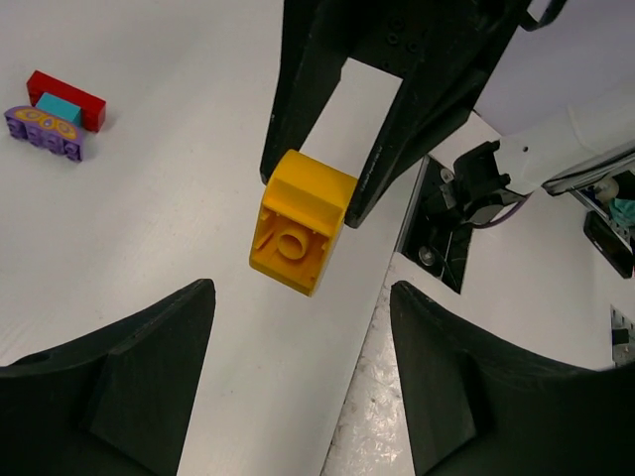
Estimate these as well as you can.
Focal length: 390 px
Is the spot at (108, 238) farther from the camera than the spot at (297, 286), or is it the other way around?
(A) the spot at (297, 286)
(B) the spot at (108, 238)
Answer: B
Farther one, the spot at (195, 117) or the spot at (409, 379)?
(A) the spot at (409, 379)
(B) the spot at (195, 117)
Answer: B
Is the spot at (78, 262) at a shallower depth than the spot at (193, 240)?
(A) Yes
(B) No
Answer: A
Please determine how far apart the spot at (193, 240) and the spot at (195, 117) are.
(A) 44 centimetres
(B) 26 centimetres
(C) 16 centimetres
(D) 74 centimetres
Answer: C
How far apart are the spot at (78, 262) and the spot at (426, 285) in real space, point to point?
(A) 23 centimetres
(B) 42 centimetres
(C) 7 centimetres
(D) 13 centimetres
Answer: B
